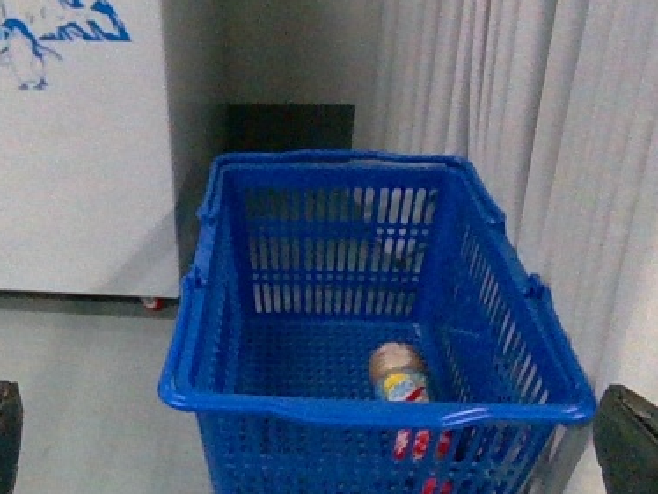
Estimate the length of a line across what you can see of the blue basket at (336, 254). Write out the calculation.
True span ≈ 31.5 cm
Edges: (171, 346), (575, 362)
Span in the image = √((575 − 171)² + (362 − 346)²) = 404 px
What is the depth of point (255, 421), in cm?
56.2
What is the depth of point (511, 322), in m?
0.632
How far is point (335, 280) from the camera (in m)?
0.904
